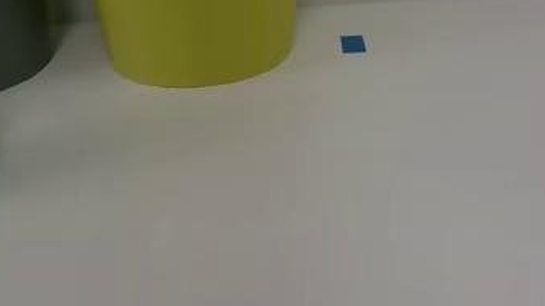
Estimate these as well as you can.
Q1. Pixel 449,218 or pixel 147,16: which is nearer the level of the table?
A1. Pixel 449,218.

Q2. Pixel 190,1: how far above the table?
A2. 70 millimeters.

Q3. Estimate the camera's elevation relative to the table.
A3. 214 millimeters.

